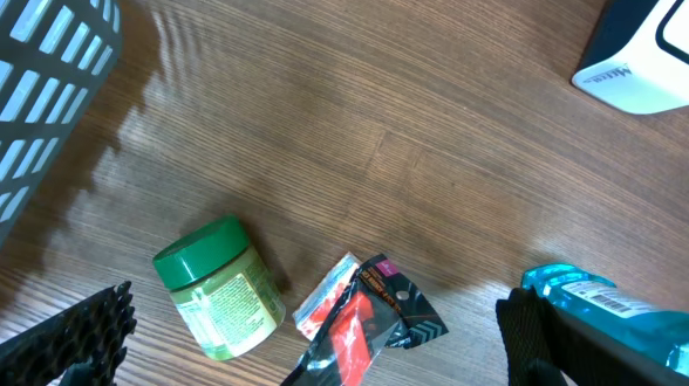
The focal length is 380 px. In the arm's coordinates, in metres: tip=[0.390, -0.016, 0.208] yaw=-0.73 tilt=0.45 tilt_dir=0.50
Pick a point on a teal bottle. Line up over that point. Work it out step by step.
Teal bottle: at (648, 328)
Where the gripper would land: (271, 208)
Offset right in the image ≈ 0.222 m
Offset up in the image ≈ -0.062 m
Image right, in the arm's axes = (cos(yaw), sin(yaw)) = (cos(-0.73), sin(-0.73)) = (0.745, -0.667)
Image up, in the arm's axes = (-sin(yaw), cos(yaw)) = (0.667, 0.745)
Move = offset right × image right + offset up × image up = 0.222 × (0.745, -0.667) + (-0.062) × (0.667, 0.745) = (0.124, -0.194) m
New position = tip + move = (0.390, -0.016) + (0.124, -0.194) = (0.514, -0.210) m
Distance to move = √(0.124² + (-0.194)²) = 0.230 m
Lined up before the move (within 0.02 m)? 0.230 ≥ 0.02, so no
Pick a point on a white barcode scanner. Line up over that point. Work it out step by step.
White barcode scanner: at (633, 71)
Where the gripper would land: (271, 208)
Offset right in the image ≈ 0.287 m
Offset up in the image ≈ 0.112 m
Image right, in the arm's axes = (cos(yaw), sin(yaw)) = (cos(-0.73), sin(-0.73)) = (0.745, -0.667)
Image up, in the arm's axes = (-sin(yaw), cos(yaw)) = (0.667, 0.745)
Move = offset right × image right + offset up × image up = 0.287 × (0.745, -0.667) + 0.112 × (0.667, 0.745) = (0.289, -0.108) m
New position = tip + move = (0.390, -0.016) + (0.289, -0.108) = (0.679, -0.124) m
Distance to move = √(0.289² + (-0.108)²) = 0.309 m
Lined up before the move (within 0.02 m)? 0.309 ≥ 0.02, so no
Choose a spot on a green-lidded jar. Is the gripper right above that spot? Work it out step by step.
Green-lidded jar: at (213, 274)
Where the gripper would land: (271, 208)
Offset right in the image ≈ -0.039 m
Offset up in the image ≈ -0.035 m
Image right, in the arm's axes = (cos(yaw), sin(yaw)) = (cos(-0.73), sin(-0.73)) = (0.745, -0.667)
Image up, in the arm's axes = (-sin(yaw), cos(yaw)) = (0.667, 0.745)
Move = offset right × image right + offset up × image up = -0.039 × (0.745, -0.667) + (-0.035) × (0.667, 0.745) = (-0.052, 0.000) m
New position = tip + move = (0.390, -0.016) + (-0.052, 0.000) = (0.338, -0.016) m
Distance to move = √((-0.052)² + 0.000²) = 0.052 m
Lined up (within 0.02 m)? 0.052 ≥ 0.02, so no
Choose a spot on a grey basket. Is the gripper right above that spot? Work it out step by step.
Grey basket: at (31, 35)
Where the gripper would land: (271, 208)
Offset right in the image ≈ -0.106 m
Offset up in the image ≈ 0.089 m
Image right, in the arm's axes = (cos(yaw), sin(yaw)) = (cos(-0.73), sin(-0.73)) = (0.745, -0.667)
Image up, in the arm's axes = (-sin(yaw), cos(yaw)) = (0.667, 0.745)
Move = offset right × image right + offset up × image up = -0.106 × (0.745, -0.667) + 0.089 × (0.667, 0.745) = (-0.020, 0.137) m
New position = tip + move = (0.390, -0.016) + (-0.020, 0.137) = (0.370, 0.121) m
Distance to move = √((-0.020)² + 0.137²) = 0.138 m
Lined up (within 0.02 m)? 0.138 ≥ 0.02, so no
